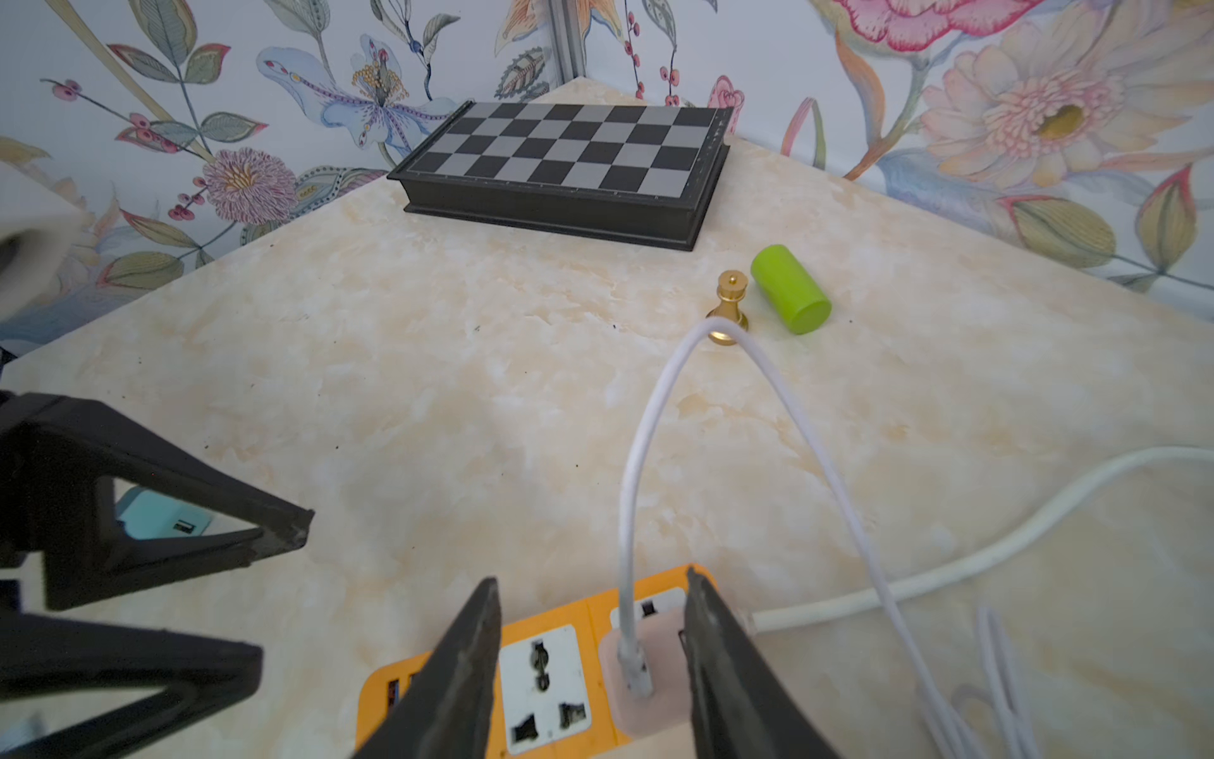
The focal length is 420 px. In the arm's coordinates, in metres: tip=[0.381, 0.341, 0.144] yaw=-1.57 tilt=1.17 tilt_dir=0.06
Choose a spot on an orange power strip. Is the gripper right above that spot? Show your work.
Orange power strip: at (545, 678)
Going straight down, the gripper lands at: (617, 649)
Gap right in the image: about -0.033 m
Gap up in the image: about -0.003 m
Image right, in the arm's axes = (cos(yaw), sin(yaw)) = (cos(-1.57), sin(-1.57)) = (0.001, -1.000)
Image up, in the arm's axes = (-sin(yaw), cos(yaw)) = (1.000, 0.001)
Move = gap right * image right + gap up * image up = -0.033 * (0.001, -1.000) + (-0.003) * (1.000, 0.001) = (-0.003, 0.033) m
New position = tip + move = (0.381, 0.341) + (-0.003, 0.033) = (0.378, 0.374) m
Distance to move = sqrt((-0.003)^2 + 0.033^2) = 0.033 m
Lined up (within 0.02 m)? 0.033 >= 0.02, so no
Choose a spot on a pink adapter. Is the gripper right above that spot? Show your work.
Pink adapter: at (647, 678)
Going straight down, the gripper lands at: (617, 649)
Gap right in the image: about 0.009 m
Gap up in the image: about -0.007 m
Image right, in the arm's axes = (cos(yaw), sin(yaw)) = (cos(-1.57), sin(-1.57)) = (0.001, -1.000)
Image up, in the arm's axes = (-sin(yaw), cos(yaw)) = (1.000, 0.001)
Move = gap right * image right + gap up * image up = 0.009 * (0.001, -1.000) + (-0.007) * (1.000, 0.001) = (-0.007, -0.009) m
New position = tip + move = (0.381, 0.341) + (-0.007, -0.009) = (0.374, 0.332) m
Distance to move = sqrt((-0.007)^2 + (-0.009)^2) = 0.011 m
Lined up (within 0.02 m)? 0.011 < 0.02, so yes
